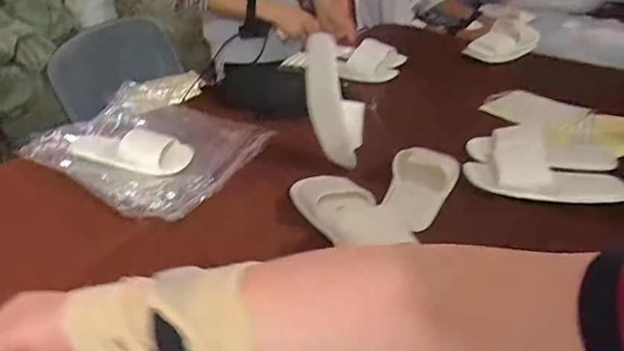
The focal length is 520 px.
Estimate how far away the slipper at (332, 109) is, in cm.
88.0
